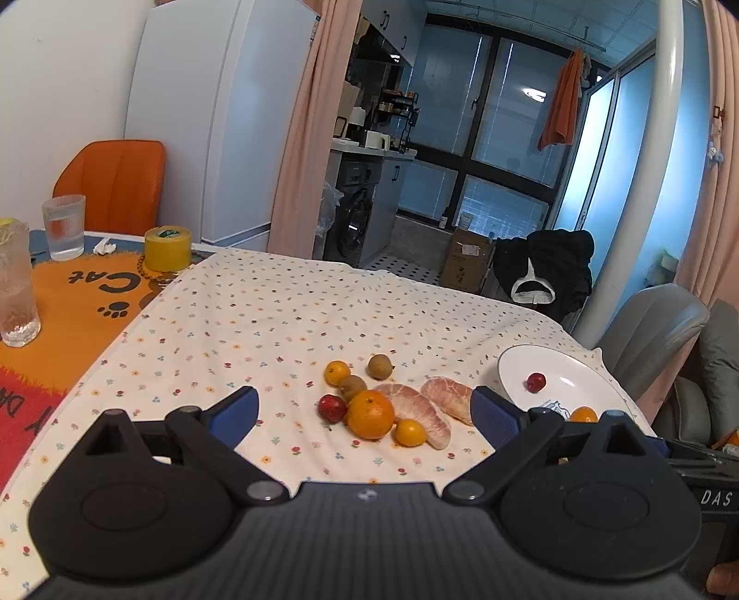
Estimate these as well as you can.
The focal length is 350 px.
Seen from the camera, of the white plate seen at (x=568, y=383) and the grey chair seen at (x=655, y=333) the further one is the grey chair.
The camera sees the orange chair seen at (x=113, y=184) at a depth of 836 millimetres.
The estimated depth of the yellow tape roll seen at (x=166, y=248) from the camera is 448 millimetres.
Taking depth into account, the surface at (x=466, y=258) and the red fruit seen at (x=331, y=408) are 2416 millimetres apart.
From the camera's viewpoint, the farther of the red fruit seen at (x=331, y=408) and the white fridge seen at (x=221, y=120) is the white fridge.
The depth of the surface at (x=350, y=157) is 1660 millimetres.
